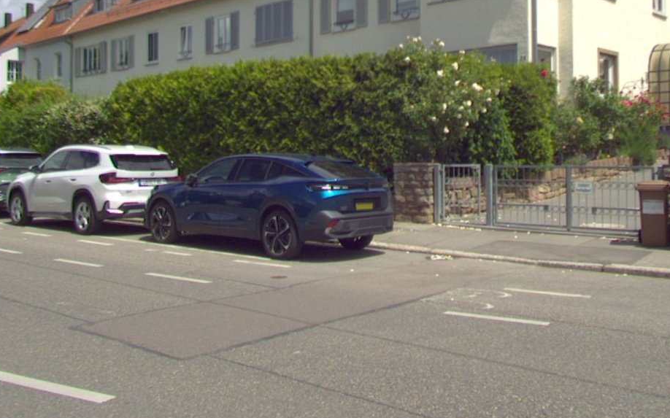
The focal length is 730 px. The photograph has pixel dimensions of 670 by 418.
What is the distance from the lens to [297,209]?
32.9ft

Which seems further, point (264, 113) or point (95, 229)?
point (264, 113)

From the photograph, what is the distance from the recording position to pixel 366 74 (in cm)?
1414

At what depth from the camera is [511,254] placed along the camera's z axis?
1038 centimetres

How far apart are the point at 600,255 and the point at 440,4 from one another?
11814mm

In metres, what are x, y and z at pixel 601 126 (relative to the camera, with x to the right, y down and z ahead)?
(6.99, -2.09, 18.72)

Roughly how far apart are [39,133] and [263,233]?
1447 centimetres

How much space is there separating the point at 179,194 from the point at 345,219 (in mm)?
3198

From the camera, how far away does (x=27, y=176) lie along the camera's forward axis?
49.7 feet

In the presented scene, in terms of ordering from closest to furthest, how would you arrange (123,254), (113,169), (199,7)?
(123,254) → (113,169) → (199,7)

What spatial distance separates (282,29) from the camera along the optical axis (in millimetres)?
27362

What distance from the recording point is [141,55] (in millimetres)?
34957

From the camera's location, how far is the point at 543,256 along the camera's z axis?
10262mm

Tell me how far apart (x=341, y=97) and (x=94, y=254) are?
578cm

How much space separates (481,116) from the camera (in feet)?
45.3

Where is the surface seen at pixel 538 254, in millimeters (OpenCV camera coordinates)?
(2883, 613, 10304)

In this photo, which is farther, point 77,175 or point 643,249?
point 77,175

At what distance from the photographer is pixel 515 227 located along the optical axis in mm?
12693

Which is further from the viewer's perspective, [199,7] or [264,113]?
[199,7]

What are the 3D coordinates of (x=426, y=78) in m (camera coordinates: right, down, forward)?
(1.76, -2.43, 13.72)

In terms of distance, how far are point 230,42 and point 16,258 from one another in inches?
808

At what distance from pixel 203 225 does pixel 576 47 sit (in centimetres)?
1233

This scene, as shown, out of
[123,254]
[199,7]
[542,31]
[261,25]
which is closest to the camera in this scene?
[123,254]
